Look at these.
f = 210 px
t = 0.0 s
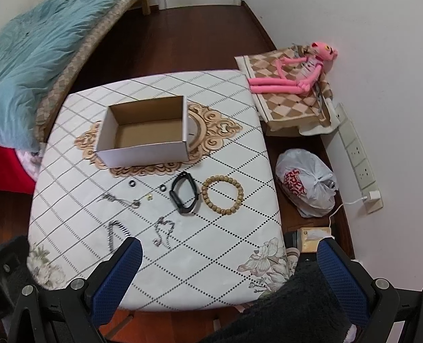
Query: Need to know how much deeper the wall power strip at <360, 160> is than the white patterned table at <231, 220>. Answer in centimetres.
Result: 24.6 cm
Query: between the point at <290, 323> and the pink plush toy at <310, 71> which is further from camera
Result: the pink plush toy at <310, 71>
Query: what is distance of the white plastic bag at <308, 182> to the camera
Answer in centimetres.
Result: 68.0 cm
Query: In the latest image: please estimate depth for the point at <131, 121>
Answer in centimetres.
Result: 45.6 cm
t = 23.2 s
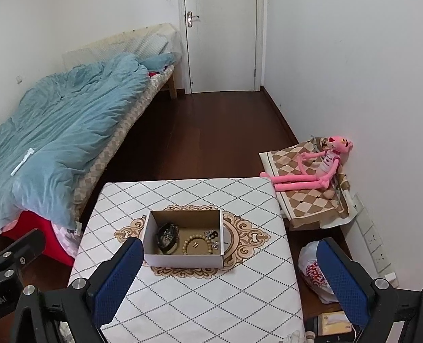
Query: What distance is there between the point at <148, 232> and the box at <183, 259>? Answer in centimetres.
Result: 11.3 cm
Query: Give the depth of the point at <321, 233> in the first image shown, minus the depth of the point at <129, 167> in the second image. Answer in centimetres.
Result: -79.6 cm
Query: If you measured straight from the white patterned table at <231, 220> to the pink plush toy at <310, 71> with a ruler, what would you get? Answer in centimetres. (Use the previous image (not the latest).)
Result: 72.2 cm
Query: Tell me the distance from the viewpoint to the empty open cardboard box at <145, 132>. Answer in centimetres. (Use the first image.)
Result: 45.3 cm
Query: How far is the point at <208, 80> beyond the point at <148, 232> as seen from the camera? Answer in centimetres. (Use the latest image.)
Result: 193.7 cm
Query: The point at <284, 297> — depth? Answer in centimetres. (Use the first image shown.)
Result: 25.6 cm
